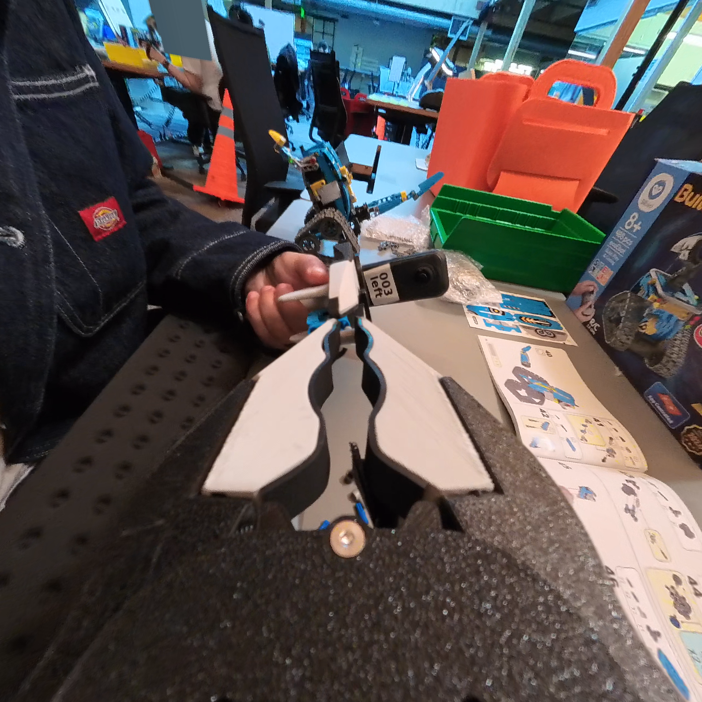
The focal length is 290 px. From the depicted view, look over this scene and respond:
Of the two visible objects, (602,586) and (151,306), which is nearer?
(602,586)

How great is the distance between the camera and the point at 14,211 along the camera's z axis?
0.166 meters

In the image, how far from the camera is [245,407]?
0.083m

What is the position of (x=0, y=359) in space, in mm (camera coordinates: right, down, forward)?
(-209, 5, 176)

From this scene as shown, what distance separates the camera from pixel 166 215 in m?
0.322

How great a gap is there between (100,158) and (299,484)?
0.303 metres

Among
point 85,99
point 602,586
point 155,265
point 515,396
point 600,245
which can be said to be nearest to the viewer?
point 602,586

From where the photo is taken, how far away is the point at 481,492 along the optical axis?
2.48 inches

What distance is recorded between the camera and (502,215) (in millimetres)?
662

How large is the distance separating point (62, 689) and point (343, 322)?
14.7cm

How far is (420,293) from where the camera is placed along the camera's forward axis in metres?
0.294

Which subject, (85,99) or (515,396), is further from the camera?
(515,396)

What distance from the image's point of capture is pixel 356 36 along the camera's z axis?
4968 millimetres

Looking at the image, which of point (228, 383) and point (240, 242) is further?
point (240, 242)

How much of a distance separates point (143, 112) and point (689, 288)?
5.289m

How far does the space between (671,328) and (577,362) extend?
0.324 ft

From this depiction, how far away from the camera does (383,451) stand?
0.071 meters

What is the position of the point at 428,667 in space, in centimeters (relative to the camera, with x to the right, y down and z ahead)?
(1.0, 4.1, 3.8)

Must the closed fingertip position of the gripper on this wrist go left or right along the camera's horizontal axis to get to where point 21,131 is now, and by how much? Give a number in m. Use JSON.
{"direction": "left", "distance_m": 0.191}

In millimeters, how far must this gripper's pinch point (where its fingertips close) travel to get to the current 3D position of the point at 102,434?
202

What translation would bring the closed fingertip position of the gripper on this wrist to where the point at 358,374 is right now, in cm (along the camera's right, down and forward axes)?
(0.9, 4.1, 18.0)

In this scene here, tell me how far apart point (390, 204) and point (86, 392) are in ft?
1.537

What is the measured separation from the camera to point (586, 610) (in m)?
0.046

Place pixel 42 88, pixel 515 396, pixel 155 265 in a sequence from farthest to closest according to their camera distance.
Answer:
pixel 515 396 → pixel 155 265 → pixel 42 88

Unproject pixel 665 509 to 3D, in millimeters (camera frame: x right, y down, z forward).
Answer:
(269, 135, 251)

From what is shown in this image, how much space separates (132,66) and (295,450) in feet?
11.539

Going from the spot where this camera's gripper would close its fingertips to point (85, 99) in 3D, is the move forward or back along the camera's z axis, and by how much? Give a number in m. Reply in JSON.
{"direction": "forward", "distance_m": 0.066}
